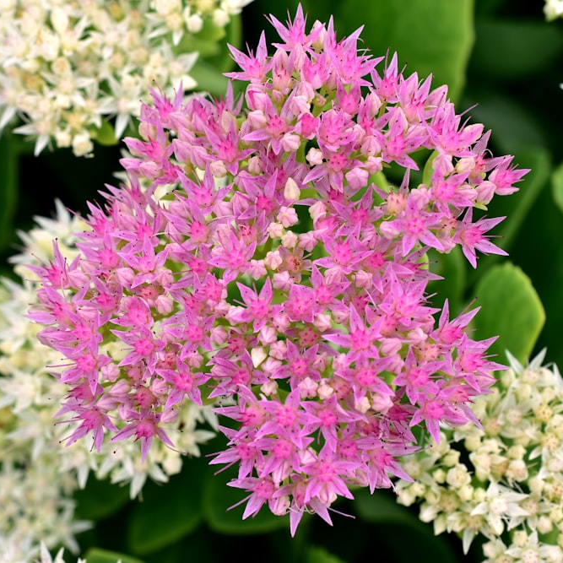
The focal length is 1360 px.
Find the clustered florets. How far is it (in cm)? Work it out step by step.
Pixel: (284, 271)
Edges: (148, 444), (423, 81)
Size in the image = √((423 − 148)² + (444 − 81)²) = 455 px
Actual size ≈ 8.5 cm
Distance = focal length × actual size / size in the image = 1360 × 8.5 / 455 = 25.4 cm
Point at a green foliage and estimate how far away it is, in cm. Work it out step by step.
Pixel: (509, 311)
Edges: (499, 265), (519, 357)
Size in the image = √((519 − 499)² + (357 − 265)²) = 94 px
Actual size ≈ 1.9 cm
Distance = focal length × actual size / size in the image = 1360 × 1.9 / 94 = 27.5 cm
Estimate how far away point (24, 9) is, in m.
0.292
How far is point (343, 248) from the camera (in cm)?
24.8
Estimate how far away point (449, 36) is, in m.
0.311
